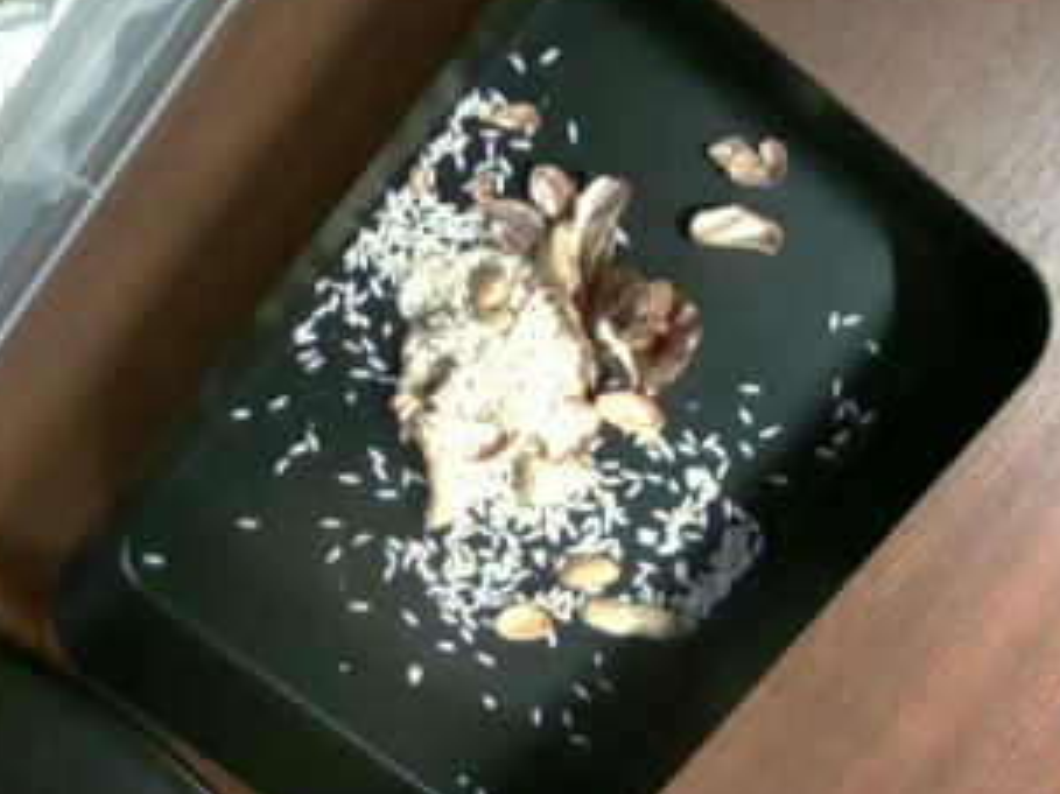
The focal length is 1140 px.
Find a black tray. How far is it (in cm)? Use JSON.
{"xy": [211, 631], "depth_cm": 37.9}
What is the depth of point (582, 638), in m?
0.379
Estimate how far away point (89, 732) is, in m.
0.379
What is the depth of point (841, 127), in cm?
33.1
